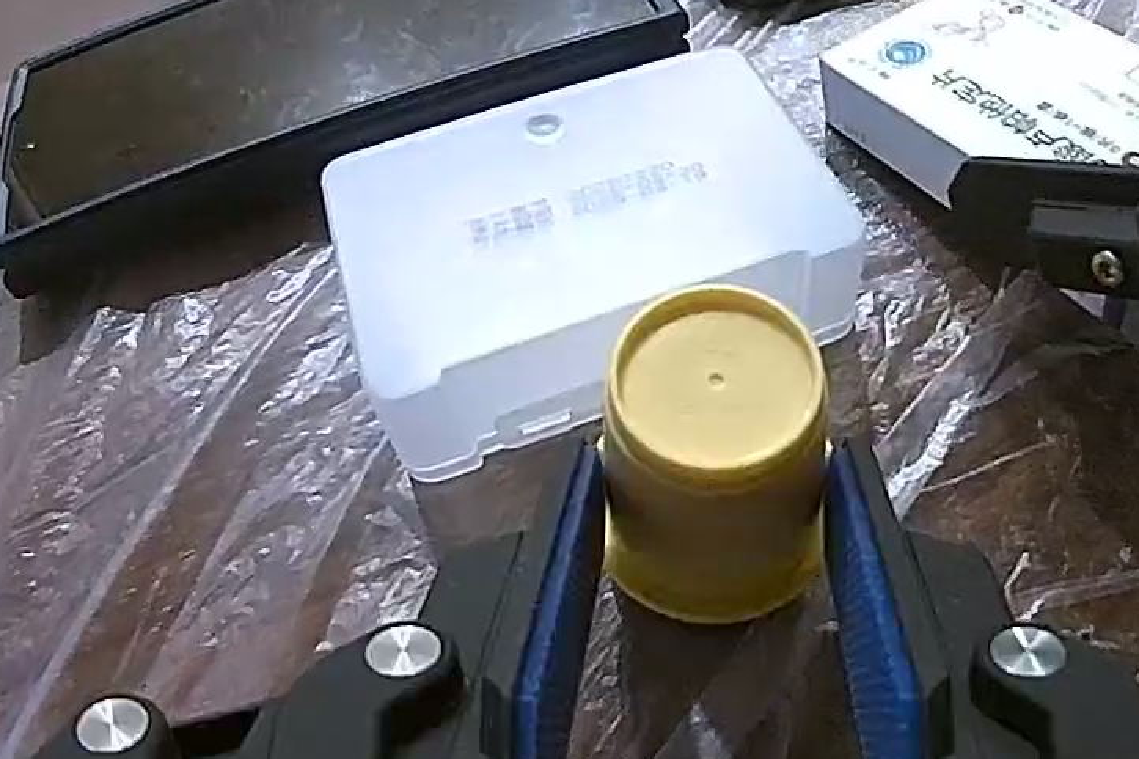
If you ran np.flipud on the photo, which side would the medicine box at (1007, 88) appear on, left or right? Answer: Right
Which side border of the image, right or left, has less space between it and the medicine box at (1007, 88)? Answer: Right
